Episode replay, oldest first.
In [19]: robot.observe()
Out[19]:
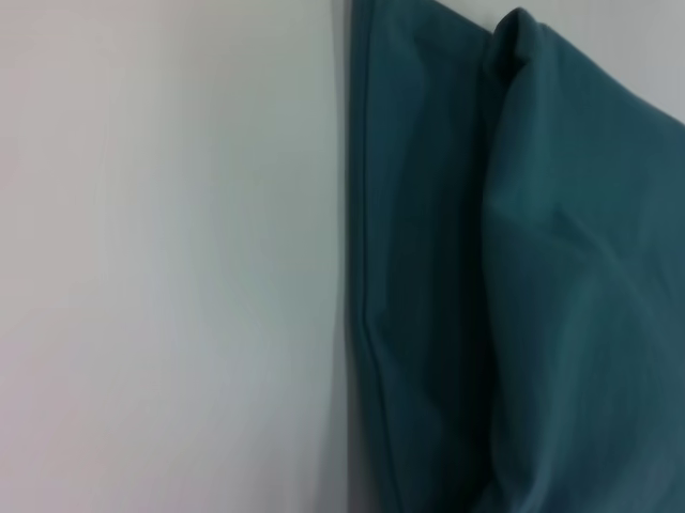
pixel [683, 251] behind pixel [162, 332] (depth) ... 17.3 cm
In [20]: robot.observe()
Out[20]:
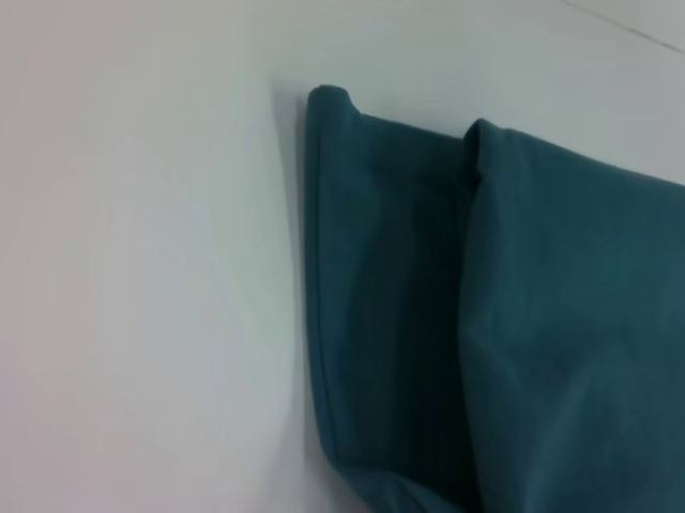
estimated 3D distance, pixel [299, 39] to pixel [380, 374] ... 14.2 cm
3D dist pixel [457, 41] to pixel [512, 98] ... 3.9 cm
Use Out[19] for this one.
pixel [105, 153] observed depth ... 16.9 cm
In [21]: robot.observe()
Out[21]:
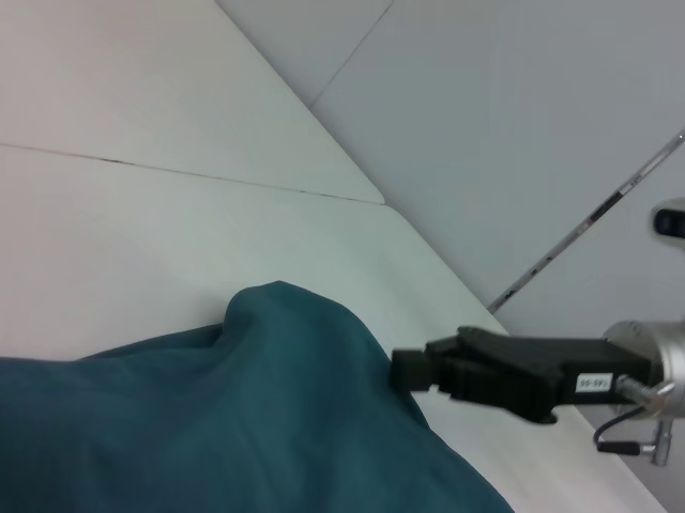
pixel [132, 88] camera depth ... 56.2 cm
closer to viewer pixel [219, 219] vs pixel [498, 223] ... Pixel [219, 219]
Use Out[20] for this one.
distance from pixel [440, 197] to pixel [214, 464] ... 14.1 cm
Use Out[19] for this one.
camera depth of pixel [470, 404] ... 22.2 cm
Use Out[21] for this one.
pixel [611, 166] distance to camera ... 75.0 cm
